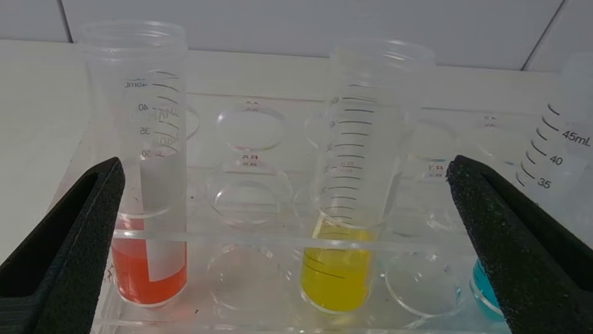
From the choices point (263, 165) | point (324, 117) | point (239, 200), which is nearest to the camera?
point (239, 200)

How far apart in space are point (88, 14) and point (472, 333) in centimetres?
34.5

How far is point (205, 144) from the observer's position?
26.2 cm

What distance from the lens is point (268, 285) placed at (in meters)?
0.191

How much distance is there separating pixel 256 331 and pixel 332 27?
263 mm

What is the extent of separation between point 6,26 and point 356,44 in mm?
297

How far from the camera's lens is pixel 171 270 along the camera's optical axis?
14.8 centimetres

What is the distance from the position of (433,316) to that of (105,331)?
0.494 ft

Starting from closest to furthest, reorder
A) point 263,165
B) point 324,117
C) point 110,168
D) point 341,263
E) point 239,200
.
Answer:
point 110,168 → point 341,263 → point 239,200 → point 263,165 → point 324,117

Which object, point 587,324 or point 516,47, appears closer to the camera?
point 587,324

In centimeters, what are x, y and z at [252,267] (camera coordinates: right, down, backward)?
(-2.2, 4.9, -19.8)

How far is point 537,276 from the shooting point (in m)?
0.084

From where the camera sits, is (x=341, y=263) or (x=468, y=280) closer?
(x=341, y=263)

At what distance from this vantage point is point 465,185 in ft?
0.372

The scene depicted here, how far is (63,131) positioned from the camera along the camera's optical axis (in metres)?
0.251

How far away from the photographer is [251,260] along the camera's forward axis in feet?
0.659

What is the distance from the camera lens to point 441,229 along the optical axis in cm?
23.6

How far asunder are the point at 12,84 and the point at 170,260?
227mm

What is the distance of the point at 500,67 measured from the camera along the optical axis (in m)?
0.396

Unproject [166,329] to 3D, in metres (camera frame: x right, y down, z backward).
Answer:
(-0.057, 0.071, -0.169)

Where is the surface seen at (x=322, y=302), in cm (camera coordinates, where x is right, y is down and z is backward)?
(1.0, 5.6, -16.7)

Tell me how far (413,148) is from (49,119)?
0.247 meters

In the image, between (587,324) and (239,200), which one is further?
(239,200)
